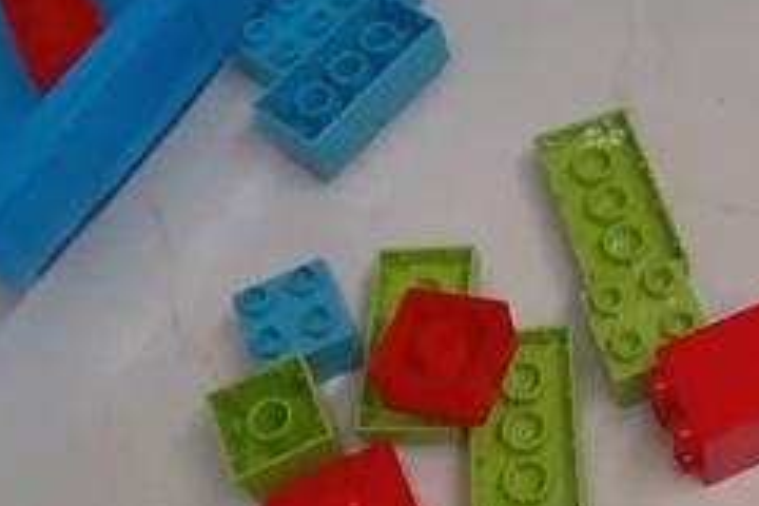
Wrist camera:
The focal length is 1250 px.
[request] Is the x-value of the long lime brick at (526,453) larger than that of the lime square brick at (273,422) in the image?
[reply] yes
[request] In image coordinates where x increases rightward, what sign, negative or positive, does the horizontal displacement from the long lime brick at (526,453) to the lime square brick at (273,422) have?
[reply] negative
